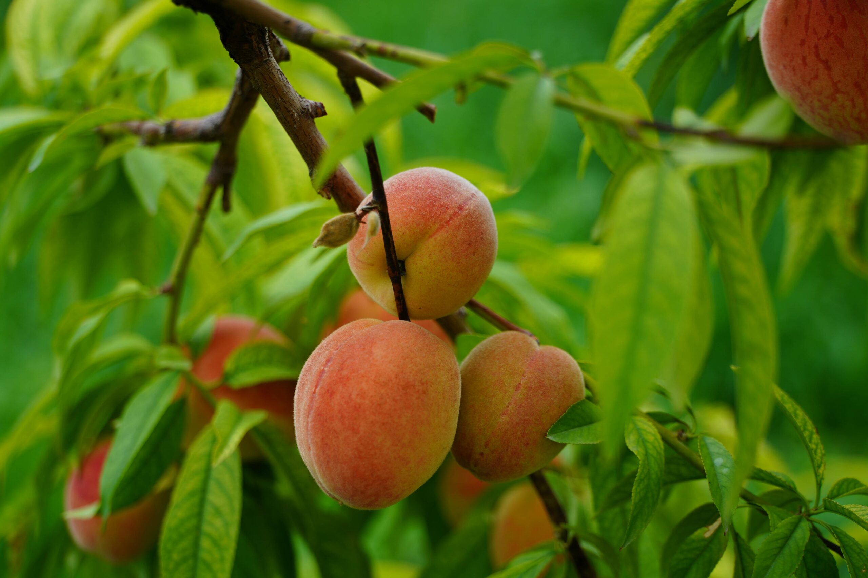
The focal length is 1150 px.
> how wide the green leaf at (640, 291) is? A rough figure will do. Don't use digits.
Twenty-nine millimetres
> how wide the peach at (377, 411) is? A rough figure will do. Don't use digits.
Sixty-six millimetres
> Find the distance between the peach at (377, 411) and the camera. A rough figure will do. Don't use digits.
Four hundred fifty-nine millimetres
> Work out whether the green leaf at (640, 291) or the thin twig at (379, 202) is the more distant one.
The thin twig
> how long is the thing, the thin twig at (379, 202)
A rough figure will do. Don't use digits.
One hundred one millimetres
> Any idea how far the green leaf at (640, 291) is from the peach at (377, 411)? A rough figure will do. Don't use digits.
One hundred thirty-six millimetres
